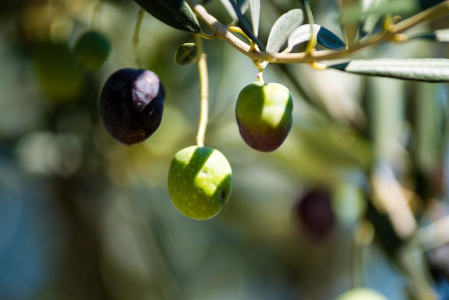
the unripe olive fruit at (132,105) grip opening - 1.7 cm.
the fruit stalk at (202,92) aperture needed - 0.2 cm.
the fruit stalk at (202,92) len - 3.0 cm.
